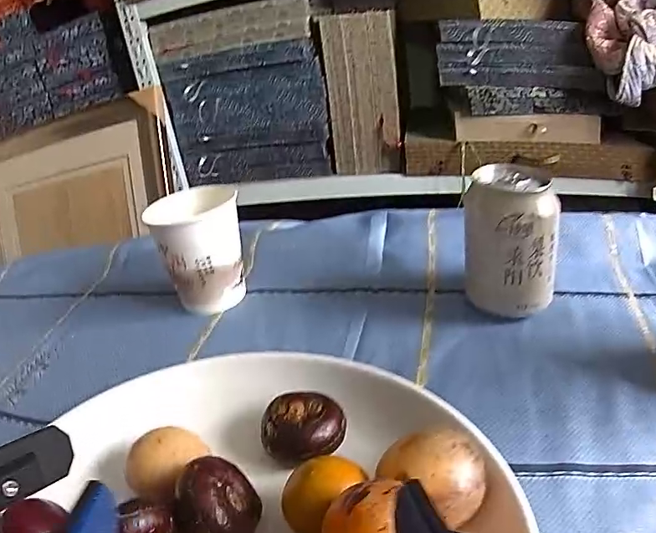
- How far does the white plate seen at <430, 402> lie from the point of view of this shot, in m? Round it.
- 0.23 m
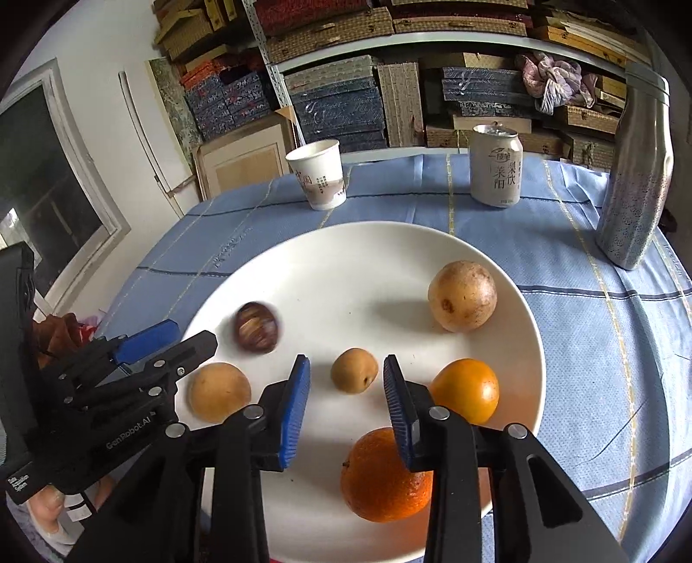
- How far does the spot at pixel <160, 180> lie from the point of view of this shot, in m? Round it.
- 1.05 m
